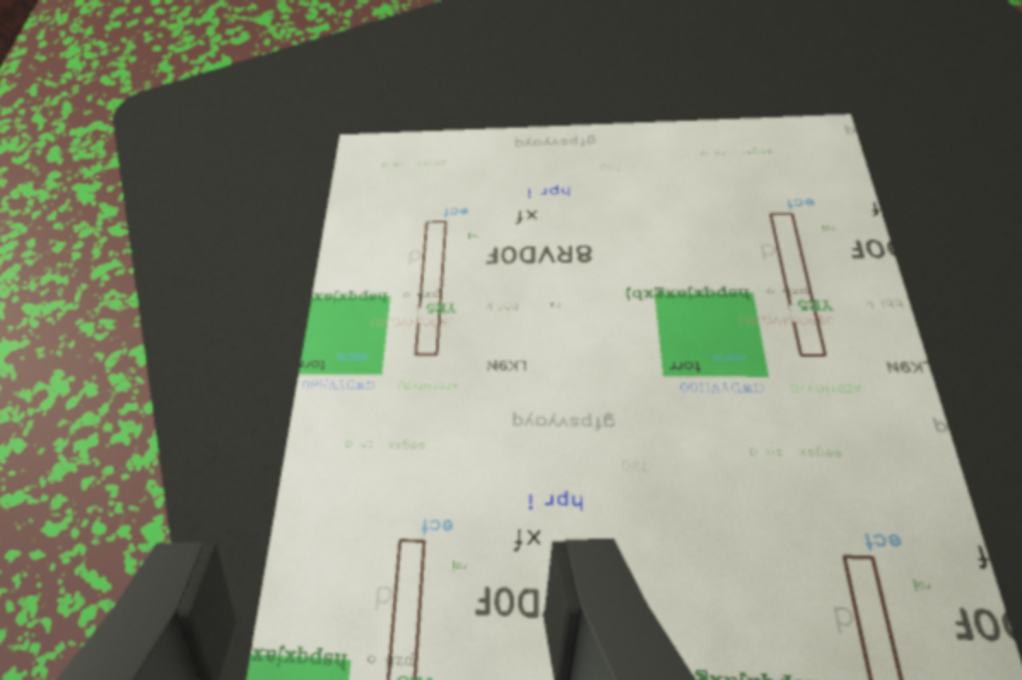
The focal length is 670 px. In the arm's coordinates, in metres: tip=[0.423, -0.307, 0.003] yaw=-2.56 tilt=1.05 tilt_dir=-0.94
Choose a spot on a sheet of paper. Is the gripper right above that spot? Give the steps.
Sheet of paper: pixel (648, 416)
Where the gripper would land if lowered vertically: (426, 640)
Offset right in the image ≈ 0.073 m
Offset up in the image ≈ 0.069 m
Image right, in the arm's axes = (cos(yaw), sin(yaw)) = (cos(-2.56), sin(-2.56)) = (-0.836, -0.549)
Image up, in the arm's axes = (-sin(yaw), cos(yaw)) = (0.549, -0.836)
Move = offset right · image right + offset up · image up = 0.073 · (-0.836, -0.549) + 0.069 · (0.549, -0.836) = (-0.023, -0.098) m
Target = tip + move = (0.423, -0.307) + (-0.023, -0.098) = (0.400, -0.405) m
Length of the move = √((-0.023)² + (-0.098)²) = 0.101 m
Lined up (within 0.02 m)? 0.101 ≥ 0.02, so no
